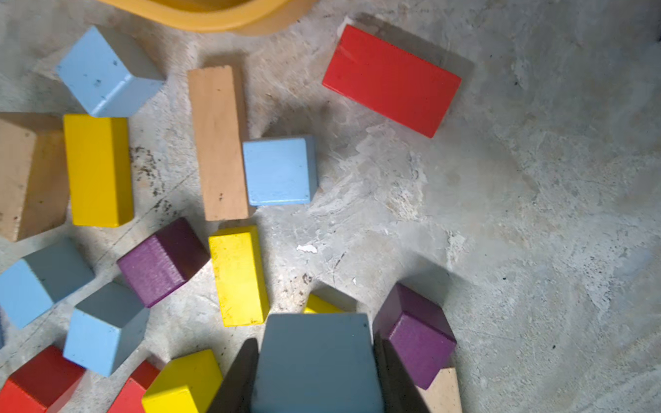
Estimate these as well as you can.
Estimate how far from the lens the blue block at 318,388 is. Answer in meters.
about 0.082 m
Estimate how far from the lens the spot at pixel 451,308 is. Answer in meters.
about 0.196 m
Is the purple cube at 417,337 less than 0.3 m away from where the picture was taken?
yes
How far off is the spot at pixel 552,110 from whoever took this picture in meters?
about 0.168 m
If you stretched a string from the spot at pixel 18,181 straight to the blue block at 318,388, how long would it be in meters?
about 0.185 m
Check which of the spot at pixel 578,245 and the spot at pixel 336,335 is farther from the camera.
the spot at pixel 578,245
